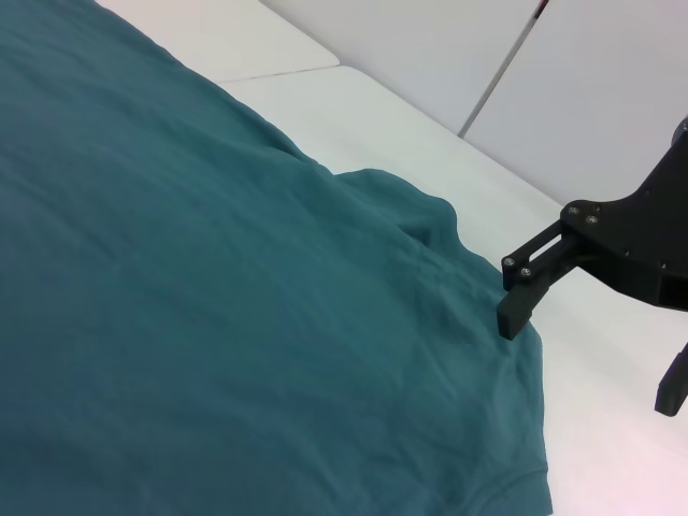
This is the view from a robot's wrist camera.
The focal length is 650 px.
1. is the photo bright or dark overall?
fairly bright, with soft light
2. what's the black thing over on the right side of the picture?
it looks like the robot's gripper, with jointed black fingers.
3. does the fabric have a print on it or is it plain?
it's plain, with no print and just a few soft folds and wrinkles.
4. camera to the cloth at [216, 324] distance pls
A rough figure will do.
About 14 inches.
